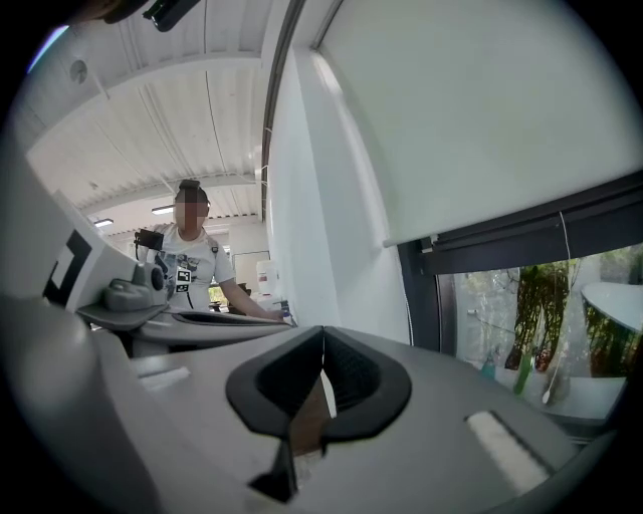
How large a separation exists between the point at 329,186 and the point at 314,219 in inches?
3.72

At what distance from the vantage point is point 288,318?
796 mm

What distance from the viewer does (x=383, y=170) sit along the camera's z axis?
37.7 cm

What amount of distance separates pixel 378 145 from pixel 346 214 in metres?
0.241

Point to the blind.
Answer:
(482, 101)

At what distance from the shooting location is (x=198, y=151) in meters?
1.499

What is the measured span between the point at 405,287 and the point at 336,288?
226 millimetres

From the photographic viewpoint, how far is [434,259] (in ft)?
1.157

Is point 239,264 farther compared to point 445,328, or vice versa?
point 239,264

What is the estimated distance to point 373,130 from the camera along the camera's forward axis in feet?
1.234

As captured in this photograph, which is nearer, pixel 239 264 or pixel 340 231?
pixel 340 231

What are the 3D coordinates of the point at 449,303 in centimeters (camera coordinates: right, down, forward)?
(43.4, 17.3, 41.9)

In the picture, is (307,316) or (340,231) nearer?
(340,231)

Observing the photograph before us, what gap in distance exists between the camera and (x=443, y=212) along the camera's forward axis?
0.249m

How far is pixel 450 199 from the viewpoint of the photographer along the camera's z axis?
23.0 centimetres

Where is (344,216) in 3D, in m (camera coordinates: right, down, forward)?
(0.052, -0.094, 0.371)

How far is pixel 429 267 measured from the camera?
37.1cm

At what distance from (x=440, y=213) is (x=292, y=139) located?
2.027ft
